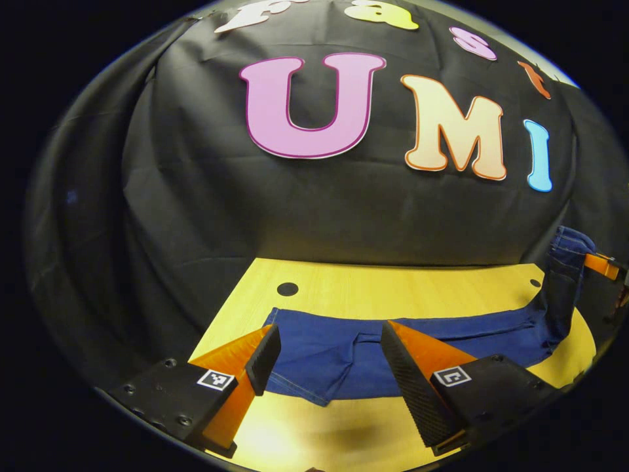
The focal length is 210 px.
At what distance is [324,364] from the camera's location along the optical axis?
28.6cm

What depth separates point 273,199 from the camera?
50.9cm

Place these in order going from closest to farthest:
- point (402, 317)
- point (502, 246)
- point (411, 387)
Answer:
1. point (411, 387)
2. point (402, 317)
3. point (502, 246)

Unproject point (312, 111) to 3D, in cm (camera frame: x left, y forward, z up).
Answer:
(0.9, 37.8, 30.2)

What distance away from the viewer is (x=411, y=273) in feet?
1.818

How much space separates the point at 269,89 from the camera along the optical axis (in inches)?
13.79

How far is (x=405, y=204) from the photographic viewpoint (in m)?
0.471

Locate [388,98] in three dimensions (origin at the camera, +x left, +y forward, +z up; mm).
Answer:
(-154, 342, 341)

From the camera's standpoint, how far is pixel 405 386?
0.248ft

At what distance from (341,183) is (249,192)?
0.754 ft

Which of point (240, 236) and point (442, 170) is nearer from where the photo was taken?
point (442, 170)

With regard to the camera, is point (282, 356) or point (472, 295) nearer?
point (282, 356)

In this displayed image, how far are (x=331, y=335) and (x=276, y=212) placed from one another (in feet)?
1.169

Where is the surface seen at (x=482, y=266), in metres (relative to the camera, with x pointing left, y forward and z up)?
(-0.588, 0.557, -0.119)

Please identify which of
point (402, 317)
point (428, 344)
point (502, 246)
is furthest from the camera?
point (502, 246)

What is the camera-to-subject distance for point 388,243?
0.540m

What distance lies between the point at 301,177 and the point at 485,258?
65.7 centimetres

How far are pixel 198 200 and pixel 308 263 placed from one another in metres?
0.390

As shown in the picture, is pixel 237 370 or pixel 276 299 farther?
pixel 276 299

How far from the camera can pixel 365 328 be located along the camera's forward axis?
370mm

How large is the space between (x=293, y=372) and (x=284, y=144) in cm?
50.3

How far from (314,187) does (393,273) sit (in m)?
0.348

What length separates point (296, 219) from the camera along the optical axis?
533 mm
